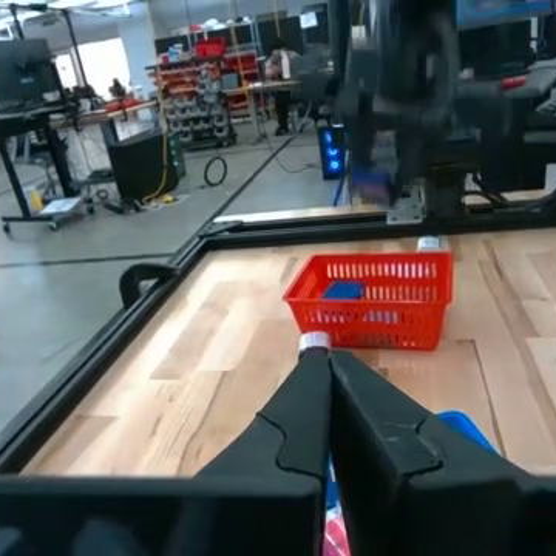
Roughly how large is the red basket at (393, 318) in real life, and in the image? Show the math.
Actual size ≈ 14.7 cm
Edges: (284, 301), (450, 301)
Size in the image = 450 - 284 = 166 px
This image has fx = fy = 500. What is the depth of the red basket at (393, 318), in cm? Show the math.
Distance from the camera = focal length · actual size / size in the image = 500 · 14.7 / 166 = 44.3 cm
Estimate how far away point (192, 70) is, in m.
5.028
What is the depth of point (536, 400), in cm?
37.8
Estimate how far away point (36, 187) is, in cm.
441.8
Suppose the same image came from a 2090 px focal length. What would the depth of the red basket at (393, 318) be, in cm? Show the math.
Distance from the camera = focal length · actual size / size in the image = 2090 · 14.7 / 166 = 185.1 cm
